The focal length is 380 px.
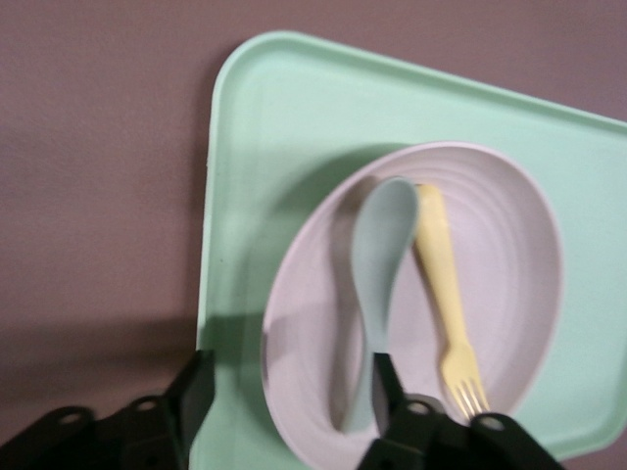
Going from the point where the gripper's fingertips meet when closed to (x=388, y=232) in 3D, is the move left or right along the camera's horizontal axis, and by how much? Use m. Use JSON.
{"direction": "right", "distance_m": 0.043}

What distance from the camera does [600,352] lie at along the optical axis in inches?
12.15

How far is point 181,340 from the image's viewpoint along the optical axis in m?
0.18

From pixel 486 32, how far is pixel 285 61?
12.5 centimetres

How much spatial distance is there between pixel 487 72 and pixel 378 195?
0.398 feet

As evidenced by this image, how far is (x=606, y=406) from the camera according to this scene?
0.32 m

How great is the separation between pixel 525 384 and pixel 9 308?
0.925ft

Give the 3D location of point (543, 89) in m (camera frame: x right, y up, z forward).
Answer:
(0.145, 0.096, 0.241)

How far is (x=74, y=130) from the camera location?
5.96 inches

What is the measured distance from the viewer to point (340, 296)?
0.619ft

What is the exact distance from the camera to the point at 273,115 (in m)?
0.18

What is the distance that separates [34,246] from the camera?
15.4cm

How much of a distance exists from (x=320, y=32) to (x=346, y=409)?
0.19 metres

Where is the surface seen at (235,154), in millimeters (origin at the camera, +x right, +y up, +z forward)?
(-37, 39, 172)

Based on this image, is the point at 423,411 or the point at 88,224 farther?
the point at 88,224

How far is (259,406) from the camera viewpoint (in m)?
0.20

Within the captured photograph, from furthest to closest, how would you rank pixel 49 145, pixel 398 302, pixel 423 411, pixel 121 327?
pixel 398 302 > pixel 121 327 > pixel 49 145 > pixel 423 411

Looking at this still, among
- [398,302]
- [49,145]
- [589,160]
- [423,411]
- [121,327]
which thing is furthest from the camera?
[589,160]

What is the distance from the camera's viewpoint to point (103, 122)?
0.15 m

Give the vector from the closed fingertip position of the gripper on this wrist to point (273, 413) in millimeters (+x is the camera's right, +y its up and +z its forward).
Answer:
(-9, -16, 5)

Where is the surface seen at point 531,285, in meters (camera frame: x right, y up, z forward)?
(0.136, -0.029, 0.238)

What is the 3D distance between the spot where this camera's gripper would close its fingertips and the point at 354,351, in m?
0.04

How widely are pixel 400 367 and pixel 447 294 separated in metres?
0.05

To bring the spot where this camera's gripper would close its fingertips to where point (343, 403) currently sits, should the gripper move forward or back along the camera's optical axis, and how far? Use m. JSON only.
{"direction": "forward", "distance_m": 0.036}

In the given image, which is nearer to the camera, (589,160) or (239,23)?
(239,23)

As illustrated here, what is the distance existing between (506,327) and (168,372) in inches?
8.10

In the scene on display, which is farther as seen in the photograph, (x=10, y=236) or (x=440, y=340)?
(x=440, y=340)
